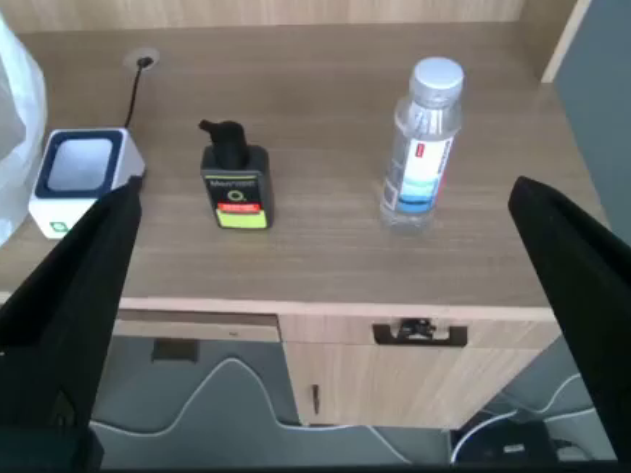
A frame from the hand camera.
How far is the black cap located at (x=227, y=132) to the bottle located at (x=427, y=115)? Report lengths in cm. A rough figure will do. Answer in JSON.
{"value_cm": 17}
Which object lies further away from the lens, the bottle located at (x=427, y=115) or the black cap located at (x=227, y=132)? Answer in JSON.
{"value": "black cap"}
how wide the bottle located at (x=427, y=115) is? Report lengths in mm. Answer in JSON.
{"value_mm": 46}
